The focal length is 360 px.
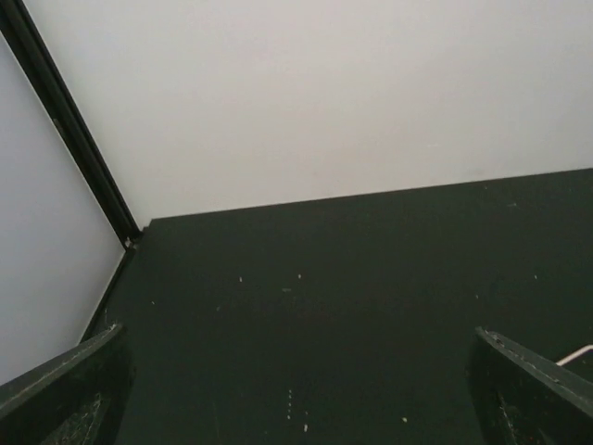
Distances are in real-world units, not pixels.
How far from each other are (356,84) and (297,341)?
0.37 meters

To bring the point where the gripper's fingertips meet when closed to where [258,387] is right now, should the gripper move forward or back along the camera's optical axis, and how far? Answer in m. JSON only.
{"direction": "forward", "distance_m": 0.298}

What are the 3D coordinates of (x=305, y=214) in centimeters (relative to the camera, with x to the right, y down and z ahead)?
(1.3, -1.8, 62.5)

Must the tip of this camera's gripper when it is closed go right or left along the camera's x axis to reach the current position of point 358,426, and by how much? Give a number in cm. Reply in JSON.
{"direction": "right", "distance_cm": 5.8}

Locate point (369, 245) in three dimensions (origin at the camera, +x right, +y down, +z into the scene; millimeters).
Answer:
(107, 30, 547)

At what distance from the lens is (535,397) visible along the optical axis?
68 millimetres

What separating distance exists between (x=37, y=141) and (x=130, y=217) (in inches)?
8.13

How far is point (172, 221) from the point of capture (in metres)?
0.66

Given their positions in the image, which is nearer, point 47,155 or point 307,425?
point 307,425

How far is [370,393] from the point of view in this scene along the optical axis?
37.3 centimetres

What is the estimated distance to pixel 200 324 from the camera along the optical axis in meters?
0.47

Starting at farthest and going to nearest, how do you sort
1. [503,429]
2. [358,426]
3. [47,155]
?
[47,155]
[358,426]
[503,429]

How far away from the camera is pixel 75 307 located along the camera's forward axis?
533mm

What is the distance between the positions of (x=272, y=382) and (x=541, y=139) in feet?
1.87

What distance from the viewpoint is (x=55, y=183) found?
51.7cm

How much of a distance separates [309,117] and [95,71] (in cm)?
31.6

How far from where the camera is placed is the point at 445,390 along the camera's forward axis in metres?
0.36

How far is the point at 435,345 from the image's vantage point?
0.41 m

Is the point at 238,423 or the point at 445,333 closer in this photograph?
the point at 238,423

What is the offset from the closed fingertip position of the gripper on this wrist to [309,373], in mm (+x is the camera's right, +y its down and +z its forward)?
(12, 130, 303)

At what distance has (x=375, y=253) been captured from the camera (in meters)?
0.53

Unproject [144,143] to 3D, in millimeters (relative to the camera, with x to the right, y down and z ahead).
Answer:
(-249, -133, 588)

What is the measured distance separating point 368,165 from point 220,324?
35.2 cm

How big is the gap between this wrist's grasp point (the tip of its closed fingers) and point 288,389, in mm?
324

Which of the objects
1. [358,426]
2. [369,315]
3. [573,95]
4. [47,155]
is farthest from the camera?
[573,95]

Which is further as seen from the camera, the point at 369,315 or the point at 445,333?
the point at 369,315

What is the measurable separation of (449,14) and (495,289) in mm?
367
